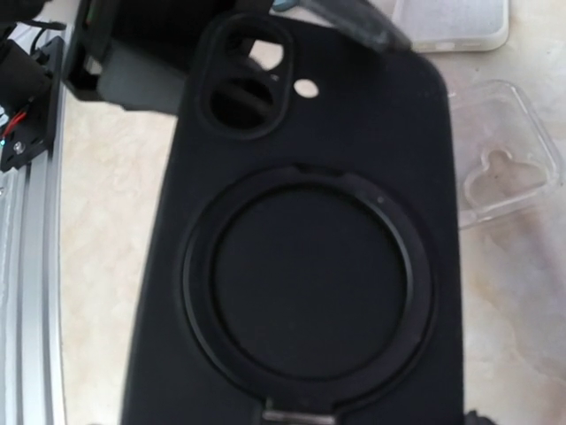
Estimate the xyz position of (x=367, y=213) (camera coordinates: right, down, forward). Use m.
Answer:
(0.021, 0.000, 0.103)

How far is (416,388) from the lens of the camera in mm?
90

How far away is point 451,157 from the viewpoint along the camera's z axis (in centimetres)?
11.2

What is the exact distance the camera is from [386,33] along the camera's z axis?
4.17 inches

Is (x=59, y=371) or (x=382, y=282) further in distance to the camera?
(x=59, y=371)

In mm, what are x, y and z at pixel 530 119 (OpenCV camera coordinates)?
(136, -50, 222)

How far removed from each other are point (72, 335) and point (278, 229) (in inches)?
9.38

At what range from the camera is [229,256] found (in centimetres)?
9.8

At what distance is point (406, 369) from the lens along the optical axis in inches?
3.56

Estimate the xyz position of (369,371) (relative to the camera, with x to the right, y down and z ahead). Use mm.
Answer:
(19, 32, 89)

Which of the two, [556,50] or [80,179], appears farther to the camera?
[80,179]

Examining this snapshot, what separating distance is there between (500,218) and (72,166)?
33.1 cm

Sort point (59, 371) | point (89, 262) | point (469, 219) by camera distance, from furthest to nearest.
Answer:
point (89, 262)
point (59, 371)
point (469, 219)

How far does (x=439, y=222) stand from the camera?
10.9 cm

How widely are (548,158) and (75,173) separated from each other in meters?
0.344

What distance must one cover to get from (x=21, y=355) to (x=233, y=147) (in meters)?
0.276

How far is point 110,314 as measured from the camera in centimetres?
27.4

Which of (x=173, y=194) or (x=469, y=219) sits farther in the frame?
(x=469, y=219)

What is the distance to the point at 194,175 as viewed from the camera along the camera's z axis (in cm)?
10.5

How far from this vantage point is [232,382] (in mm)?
86

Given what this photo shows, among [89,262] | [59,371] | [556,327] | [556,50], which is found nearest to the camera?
[556,327]

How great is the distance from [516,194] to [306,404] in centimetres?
17.3

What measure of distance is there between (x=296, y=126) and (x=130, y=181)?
24.2cm
